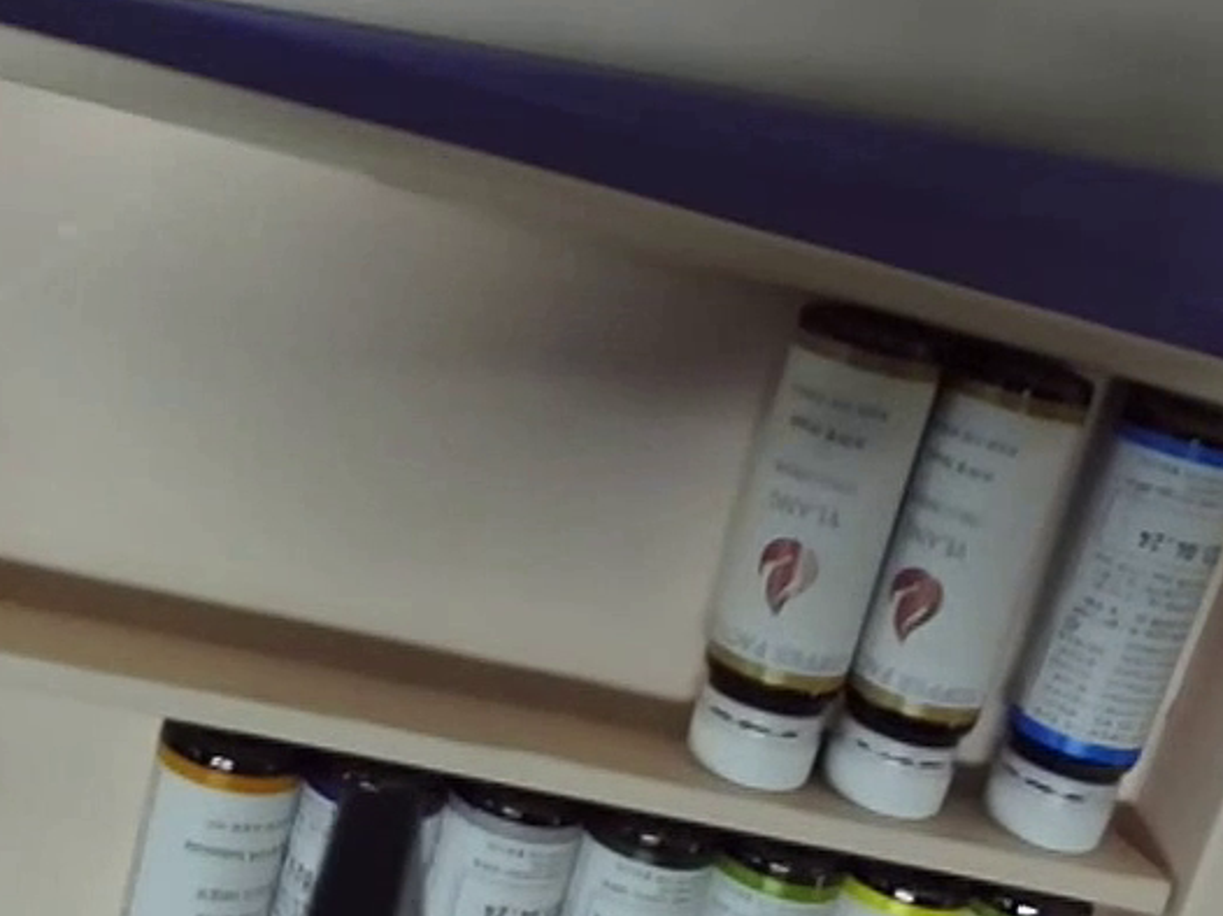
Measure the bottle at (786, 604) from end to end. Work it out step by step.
Actual size ≈ 7.9 cm
Edge pixels: (731, 779), (880, 311)
Apparent size = √((880 - 731)² + (779 - 311)²) = 491 px
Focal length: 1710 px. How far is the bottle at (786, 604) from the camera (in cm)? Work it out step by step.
Depth = focal length × actual size / apparent size = 1710 × 7.9 / 491 = 27.5 cm
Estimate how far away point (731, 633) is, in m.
0.277
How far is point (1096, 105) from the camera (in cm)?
27.8
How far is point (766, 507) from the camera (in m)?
0.272
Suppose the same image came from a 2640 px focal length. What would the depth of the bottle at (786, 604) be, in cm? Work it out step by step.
Depth = focal length × actual size / apparent size = 2640 × 7.9 / 491 = 42.5 cm
